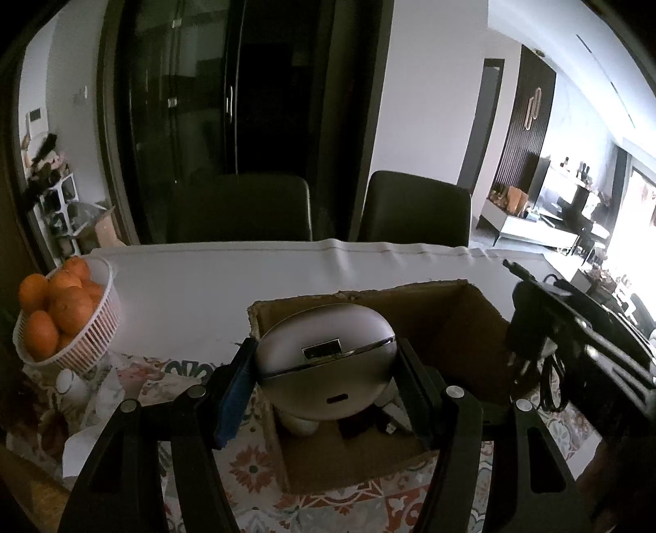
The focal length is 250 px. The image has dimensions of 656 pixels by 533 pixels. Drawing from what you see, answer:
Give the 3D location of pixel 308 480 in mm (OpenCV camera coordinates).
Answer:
(-18, 208, 198)

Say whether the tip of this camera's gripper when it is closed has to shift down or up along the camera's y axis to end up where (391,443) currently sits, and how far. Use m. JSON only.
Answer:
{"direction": "down", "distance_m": 0.152}

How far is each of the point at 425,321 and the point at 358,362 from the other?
21.0 centimetres

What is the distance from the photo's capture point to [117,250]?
0.465 meters

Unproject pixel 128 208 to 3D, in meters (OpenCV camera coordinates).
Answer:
(-1.279, -0.460, 1.225)

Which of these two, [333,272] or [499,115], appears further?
[499,115]

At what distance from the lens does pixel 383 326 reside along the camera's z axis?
10.4cm

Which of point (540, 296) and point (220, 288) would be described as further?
point (220, 288)

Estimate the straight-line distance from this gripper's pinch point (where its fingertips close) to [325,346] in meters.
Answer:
0.036

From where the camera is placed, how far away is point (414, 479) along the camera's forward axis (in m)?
0.209

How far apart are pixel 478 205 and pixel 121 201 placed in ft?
11.022

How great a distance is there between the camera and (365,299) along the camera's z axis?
0.224m

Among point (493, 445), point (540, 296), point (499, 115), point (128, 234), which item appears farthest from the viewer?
point (499, 115)

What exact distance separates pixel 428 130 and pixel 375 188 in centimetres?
80.8

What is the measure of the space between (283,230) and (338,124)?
1.074m

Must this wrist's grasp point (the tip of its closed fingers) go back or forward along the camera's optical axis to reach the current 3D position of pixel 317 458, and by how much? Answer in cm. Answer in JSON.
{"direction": "forward", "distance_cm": 8.9}

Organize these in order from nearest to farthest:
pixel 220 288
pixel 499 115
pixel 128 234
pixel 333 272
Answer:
pixel 220 288
pixel 333 272
pixel 128 234
pixel 499 115

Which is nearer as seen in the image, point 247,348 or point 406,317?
point 247,348

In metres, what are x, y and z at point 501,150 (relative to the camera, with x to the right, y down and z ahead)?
(1.862, -1.355, 1.930)

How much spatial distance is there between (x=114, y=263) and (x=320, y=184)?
1299 millimetres

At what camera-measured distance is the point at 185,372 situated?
11.32 inches

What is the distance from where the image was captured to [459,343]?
0.889 feet

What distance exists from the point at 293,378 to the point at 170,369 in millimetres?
292

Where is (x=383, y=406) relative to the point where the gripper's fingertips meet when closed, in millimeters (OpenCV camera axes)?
(67, 114, 131)

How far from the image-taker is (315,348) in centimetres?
9.6

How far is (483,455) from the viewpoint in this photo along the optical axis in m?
0.222

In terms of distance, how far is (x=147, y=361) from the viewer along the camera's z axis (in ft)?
0.932
